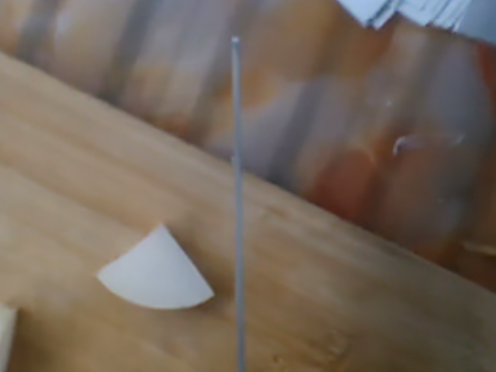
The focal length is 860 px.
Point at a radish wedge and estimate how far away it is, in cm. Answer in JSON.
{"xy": [156, 278], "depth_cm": 33.2}
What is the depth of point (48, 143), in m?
0.342
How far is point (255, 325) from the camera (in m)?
0.336
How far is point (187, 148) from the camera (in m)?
0.342
